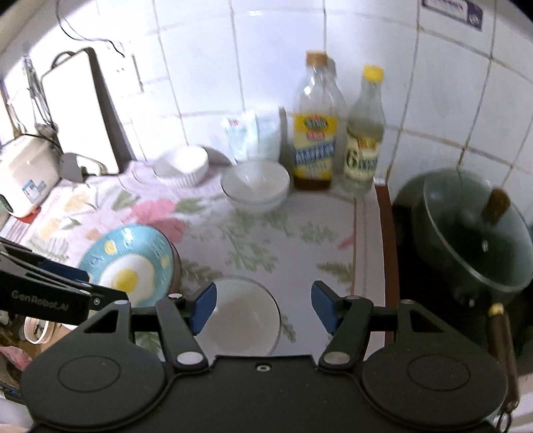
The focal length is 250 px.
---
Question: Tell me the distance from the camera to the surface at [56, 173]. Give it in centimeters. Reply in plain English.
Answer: Looks like 61.1 centimetres.

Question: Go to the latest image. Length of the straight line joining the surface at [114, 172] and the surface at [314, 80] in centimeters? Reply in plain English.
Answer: Somewhere around 55.4 centimetres.

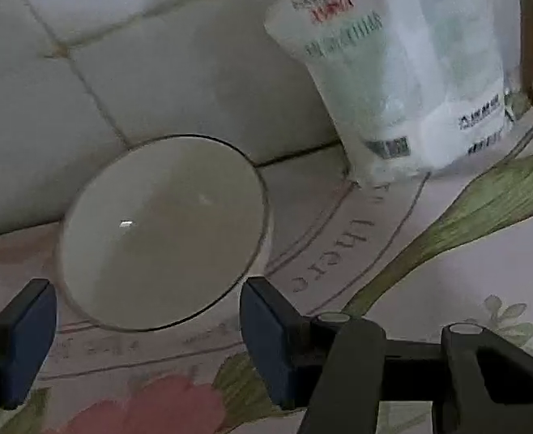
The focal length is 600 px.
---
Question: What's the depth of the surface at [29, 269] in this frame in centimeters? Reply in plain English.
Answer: I'd say 39.5 centimetres.

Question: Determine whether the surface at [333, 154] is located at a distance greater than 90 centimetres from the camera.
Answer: No

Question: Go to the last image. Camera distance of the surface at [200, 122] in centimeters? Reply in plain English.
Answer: Maybe 36.3 centimetres.

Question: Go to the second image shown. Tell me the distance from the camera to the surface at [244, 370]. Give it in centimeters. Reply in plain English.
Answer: Somewhere near 32.0 centimetres.

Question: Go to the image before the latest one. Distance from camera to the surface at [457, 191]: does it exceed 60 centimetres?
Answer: No

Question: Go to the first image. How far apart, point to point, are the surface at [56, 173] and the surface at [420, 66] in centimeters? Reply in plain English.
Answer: I'd say 102.8 centimetres.

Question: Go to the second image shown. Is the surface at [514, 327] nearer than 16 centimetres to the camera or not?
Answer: No

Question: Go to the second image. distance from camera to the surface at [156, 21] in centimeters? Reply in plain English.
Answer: That's 29.8 centimetres.

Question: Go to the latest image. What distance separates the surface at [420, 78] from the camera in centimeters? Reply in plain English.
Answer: Close to 29.4 centimetres.

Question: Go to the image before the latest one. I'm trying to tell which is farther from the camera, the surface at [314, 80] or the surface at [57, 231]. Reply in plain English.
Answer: It's the surface at [57, 231].

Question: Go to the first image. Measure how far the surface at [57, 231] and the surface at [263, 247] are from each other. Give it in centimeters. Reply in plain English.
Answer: 54.3 centimetres or so.

